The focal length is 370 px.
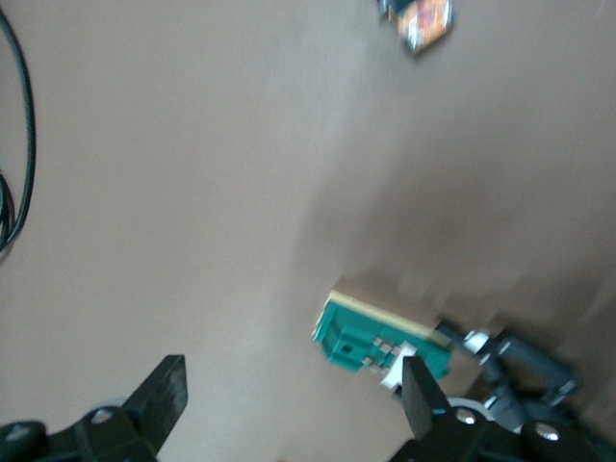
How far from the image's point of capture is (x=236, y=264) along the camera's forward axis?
1.177 ft

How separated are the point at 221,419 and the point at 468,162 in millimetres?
378

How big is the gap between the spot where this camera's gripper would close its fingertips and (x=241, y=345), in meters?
0.239

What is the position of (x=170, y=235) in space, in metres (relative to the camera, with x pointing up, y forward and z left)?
(-0.003, 0.362, 0.136)

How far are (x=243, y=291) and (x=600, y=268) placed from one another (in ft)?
1.024

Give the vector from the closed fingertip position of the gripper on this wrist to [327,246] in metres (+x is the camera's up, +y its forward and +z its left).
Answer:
(0.047, 0.173, -0.026)

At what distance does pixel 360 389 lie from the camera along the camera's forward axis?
14.96 inches

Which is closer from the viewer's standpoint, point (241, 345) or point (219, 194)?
point (219, 194)

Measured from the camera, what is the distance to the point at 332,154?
31.1 cm

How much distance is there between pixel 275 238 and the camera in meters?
0.343

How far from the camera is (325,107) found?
0.984 feet

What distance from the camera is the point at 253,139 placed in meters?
0.319

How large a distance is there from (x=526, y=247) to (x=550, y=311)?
0.064 metres

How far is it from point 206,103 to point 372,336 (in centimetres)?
24.1

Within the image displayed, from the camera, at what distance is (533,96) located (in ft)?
0.892

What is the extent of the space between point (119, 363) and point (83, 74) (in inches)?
12.14

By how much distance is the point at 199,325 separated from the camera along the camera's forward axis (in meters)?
0.389

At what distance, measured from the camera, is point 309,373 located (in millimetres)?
385

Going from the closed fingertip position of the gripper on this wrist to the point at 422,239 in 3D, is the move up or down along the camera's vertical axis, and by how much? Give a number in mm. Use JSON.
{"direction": "up", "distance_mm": 54}

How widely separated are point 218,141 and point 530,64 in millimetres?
249

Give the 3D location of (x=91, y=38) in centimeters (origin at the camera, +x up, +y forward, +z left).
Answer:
(16.6, 31.7, 18.8)

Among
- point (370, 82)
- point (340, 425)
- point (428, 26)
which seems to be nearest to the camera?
point (428, 26)

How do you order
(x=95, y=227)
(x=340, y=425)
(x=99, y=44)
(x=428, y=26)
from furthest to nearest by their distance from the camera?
(x=340, y=425)
(x=95, y=227)
(x=99, y=44)
(x=428, y=26)

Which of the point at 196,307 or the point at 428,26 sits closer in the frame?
the point at 428,26

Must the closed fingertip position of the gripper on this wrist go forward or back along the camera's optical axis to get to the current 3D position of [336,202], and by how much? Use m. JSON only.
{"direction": "forward", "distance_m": 0.159}

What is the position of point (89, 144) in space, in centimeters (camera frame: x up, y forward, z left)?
(8.3, 34.8, 20.9)

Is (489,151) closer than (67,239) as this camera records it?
Yes
